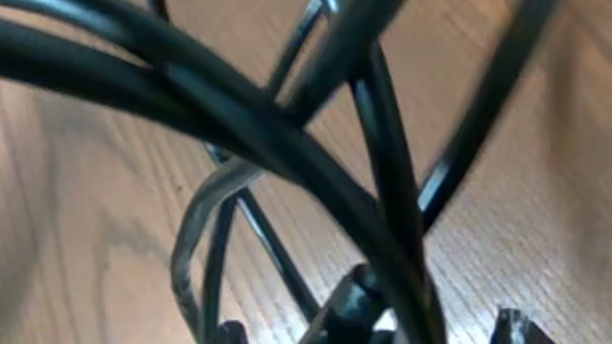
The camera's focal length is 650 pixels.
Is it the spot at (469, 98) or the spot at (150, 164) that's closer to the camera? -> Looks like the spot at (469, 98).
Is it the spot at (245, 193) or the spot at (54, 305) that's closer to the camera? -> Looks like the spot at (245, 193).
Is it the spot at (533, 74) or the spot at (152, 289) that's closer to the camera? -> Looks like the spot at (533, 74).
